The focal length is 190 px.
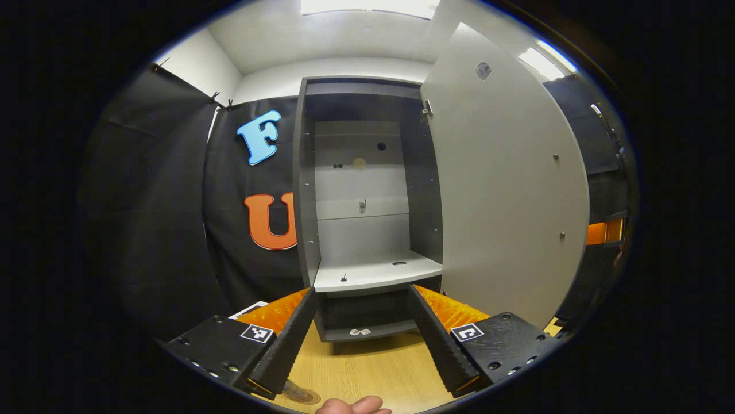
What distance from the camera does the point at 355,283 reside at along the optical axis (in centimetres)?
41.0

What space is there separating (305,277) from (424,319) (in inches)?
13.32

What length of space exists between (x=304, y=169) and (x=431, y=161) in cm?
35.8

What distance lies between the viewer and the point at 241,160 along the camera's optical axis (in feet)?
2.529

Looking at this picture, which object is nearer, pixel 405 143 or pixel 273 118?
pixel 405 143

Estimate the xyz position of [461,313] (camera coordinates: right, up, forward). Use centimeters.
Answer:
(6.3, -7.9, 9.1)

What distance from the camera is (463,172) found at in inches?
14.52

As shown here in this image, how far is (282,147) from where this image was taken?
82.5 cm

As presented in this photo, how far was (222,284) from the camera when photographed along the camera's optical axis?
27.00 inches

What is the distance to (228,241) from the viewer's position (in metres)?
0.727

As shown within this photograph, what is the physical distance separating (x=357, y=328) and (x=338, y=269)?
0.227 meters

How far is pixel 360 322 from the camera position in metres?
0.483

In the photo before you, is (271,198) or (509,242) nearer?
(509,242)

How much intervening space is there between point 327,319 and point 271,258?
1.493 feet

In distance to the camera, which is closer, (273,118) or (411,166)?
(411,166)

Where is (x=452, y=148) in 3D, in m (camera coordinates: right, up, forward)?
(0.213, 0.167, 0.398)

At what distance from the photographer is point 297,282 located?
2.572ft
